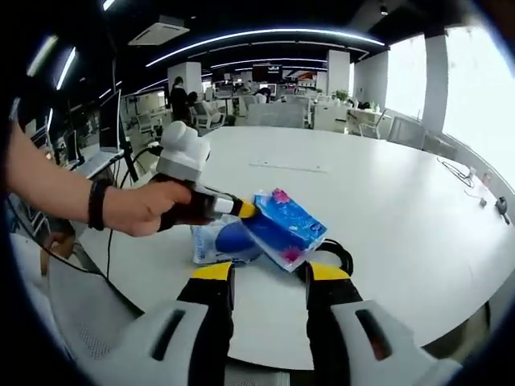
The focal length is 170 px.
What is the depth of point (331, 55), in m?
4.21
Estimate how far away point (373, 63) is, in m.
3.42
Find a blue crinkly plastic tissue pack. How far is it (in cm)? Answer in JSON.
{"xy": [285, 231], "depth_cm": 26.1}
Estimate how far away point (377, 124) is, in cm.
235.8
